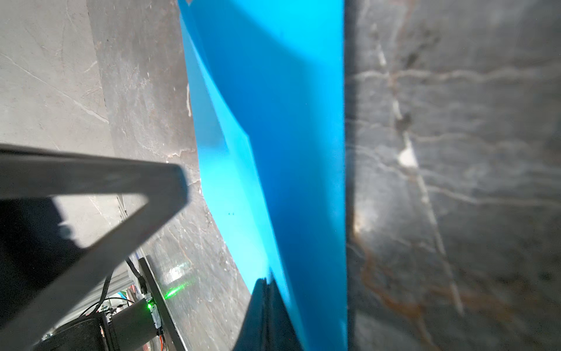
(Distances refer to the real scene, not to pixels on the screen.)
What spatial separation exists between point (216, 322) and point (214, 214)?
0.339 feet

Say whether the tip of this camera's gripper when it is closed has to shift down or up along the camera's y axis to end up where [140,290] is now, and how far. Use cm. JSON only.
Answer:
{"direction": "down", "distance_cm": 15.9}

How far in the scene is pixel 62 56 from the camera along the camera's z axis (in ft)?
1.17

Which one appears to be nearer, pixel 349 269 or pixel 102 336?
pixel 349 269

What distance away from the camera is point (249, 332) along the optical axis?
0.06 metres

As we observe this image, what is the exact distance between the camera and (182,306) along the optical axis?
243 mm

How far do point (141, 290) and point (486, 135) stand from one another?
1.621 feet

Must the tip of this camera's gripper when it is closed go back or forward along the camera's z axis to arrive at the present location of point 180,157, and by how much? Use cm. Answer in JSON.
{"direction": "forward", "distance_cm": 5.6}

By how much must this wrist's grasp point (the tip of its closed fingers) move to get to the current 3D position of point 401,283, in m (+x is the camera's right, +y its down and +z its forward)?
(0.037, -0.023, -0.040)

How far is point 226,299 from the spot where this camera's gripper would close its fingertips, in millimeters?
63

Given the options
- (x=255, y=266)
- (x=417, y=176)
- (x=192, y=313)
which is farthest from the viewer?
(x=192, y=313)

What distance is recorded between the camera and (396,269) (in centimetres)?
5.4

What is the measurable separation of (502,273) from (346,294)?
0.129ft

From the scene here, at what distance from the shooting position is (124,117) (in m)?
0.26

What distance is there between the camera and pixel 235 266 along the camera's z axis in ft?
0.40

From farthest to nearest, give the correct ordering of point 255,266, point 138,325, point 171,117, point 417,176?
1. point 138,325
2. point 171,117
3. point 255,266
4. point 417,176

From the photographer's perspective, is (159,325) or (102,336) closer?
(102,336)

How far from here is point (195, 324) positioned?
0.706 feet

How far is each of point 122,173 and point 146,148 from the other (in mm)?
168

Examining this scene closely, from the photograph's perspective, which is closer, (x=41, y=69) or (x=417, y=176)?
(x=417, y=176)

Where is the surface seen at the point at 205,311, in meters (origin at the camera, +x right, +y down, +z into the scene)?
(-0.058, 0.117, 0.181)

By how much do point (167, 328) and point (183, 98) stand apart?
33.6 cm

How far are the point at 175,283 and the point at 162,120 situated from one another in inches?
7.38

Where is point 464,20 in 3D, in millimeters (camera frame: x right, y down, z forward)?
(36, -27, 37)

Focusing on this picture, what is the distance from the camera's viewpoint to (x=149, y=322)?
12.65 inches

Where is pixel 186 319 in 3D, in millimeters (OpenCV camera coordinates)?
(-100, 163, 240)

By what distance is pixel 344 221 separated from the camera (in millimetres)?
62
